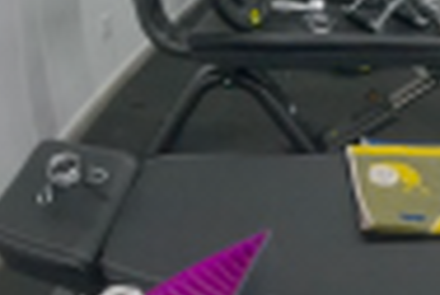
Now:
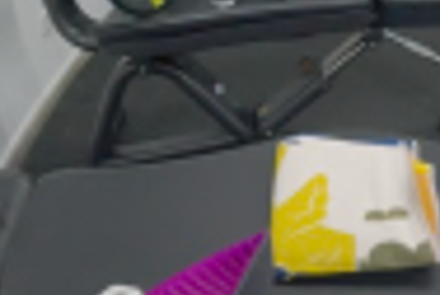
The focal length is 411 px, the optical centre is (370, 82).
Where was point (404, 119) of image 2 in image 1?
out of view
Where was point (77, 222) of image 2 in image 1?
[202, 197]
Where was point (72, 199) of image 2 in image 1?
[193, 177]
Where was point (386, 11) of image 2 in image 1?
out of view
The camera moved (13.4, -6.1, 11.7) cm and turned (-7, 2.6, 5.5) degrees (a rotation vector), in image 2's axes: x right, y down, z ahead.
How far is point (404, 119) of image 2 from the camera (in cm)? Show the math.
In image 1: out of view, so can't triangulate
Estimated depth ~ 154.4 cm
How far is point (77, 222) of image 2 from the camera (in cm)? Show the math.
In image 1: (202, 197)
Lens distortion: too large to triangulate
Estimated depth ~ 39.5 cm
